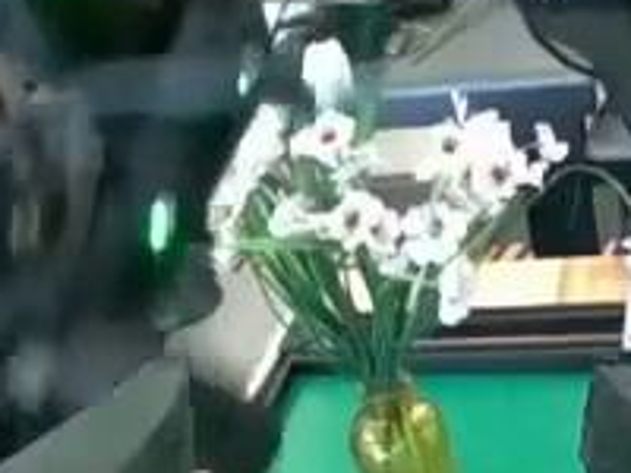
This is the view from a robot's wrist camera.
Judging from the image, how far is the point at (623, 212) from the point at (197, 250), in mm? ~781 millimetres
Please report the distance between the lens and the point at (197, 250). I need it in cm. ~34.2 centimetres
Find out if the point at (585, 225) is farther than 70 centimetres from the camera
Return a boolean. true
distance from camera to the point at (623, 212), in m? ~1.039 metres
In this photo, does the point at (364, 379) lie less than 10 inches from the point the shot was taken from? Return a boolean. false
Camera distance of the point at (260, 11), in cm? ~35.5 centimetres
